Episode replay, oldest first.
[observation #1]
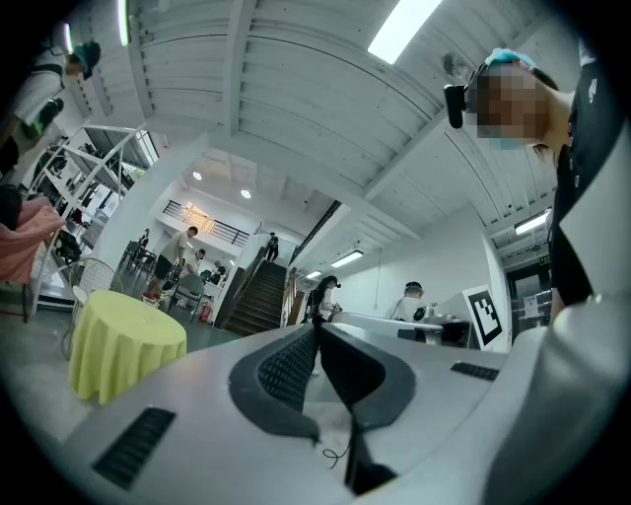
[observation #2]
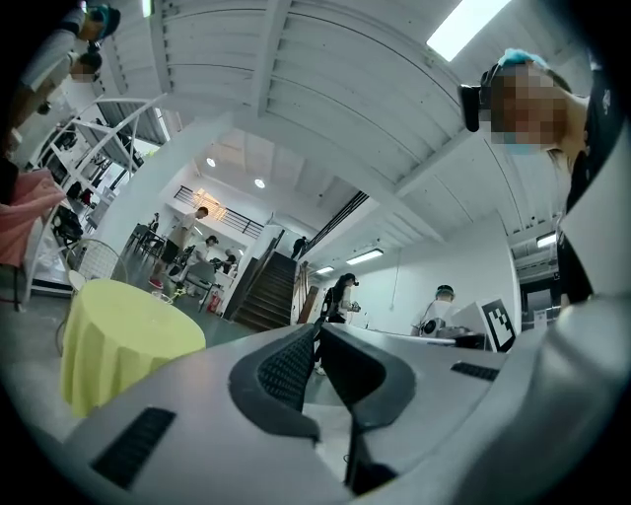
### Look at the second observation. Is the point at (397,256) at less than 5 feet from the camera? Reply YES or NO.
NO

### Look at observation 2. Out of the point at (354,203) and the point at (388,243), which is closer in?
The point at (388,243) is nearer the lens.

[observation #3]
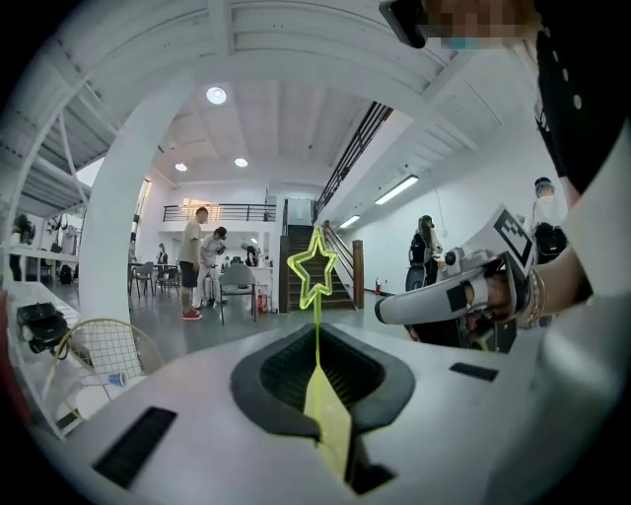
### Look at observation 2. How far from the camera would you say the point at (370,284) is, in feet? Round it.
Somewhere near 11 feet.

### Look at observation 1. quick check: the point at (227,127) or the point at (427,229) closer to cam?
The point at (227,127), I think.

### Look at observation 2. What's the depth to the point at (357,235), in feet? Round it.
10 feet from the camera.

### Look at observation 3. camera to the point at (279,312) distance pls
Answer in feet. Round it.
The camera is 7 feet from the point at (279,312).

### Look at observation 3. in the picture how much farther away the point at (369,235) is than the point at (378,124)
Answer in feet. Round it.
About 8 feet further away.

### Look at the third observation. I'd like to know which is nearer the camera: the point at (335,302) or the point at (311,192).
That would be the point at (335,302).

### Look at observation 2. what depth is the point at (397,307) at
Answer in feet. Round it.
8 feet, roughly.

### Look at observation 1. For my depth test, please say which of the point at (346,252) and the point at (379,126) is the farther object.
The more distant is the point at (346,252).

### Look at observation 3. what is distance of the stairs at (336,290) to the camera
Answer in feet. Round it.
Looks like 10 feet.

